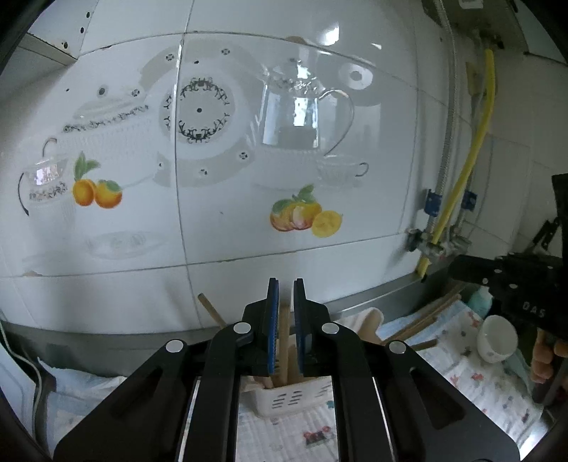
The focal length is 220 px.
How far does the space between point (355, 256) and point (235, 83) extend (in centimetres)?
28.2

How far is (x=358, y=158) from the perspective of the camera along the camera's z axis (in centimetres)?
25.6

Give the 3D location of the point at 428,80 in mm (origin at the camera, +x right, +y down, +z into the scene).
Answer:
(243, -252, 246)

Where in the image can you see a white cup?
[495,338]

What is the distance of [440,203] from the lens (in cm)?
30.4

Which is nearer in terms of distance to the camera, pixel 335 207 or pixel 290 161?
pixel 290 161

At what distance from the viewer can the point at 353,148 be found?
0.813 ft

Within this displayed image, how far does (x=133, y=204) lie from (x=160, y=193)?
32 millimetres

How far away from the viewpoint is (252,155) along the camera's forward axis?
209 mm

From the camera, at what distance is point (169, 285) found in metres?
0.229

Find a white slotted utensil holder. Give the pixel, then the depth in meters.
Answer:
(295, 396), 0.207 meters

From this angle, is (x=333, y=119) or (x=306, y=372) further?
(x=333, y=119)

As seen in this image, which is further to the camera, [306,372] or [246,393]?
[246,393]

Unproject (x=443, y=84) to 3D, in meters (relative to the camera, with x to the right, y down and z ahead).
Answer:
(0.296, -0.272, 0.260)

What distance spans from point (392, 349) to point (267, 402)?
0.217 m

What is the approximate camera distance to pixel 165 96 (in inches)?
5.97

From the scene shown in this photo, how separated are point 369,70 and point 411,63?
107 millimetres

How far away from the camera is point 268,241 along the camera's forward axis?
25.6 centimetres

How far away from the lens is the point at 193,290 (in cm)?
24.4
